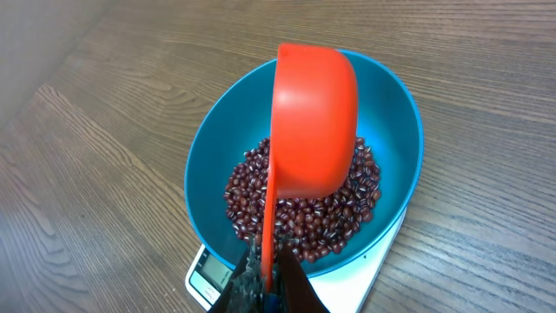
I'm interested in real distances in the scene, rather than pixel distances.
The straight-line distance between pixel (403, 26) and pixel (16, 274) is 62.6 cm.
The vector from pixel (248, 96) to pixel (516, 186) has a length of 22.3 cm.
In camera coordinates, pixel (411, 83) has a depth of 29.0 cm.
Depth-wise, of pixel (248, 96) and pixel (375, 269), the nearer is pixel (375, 269).
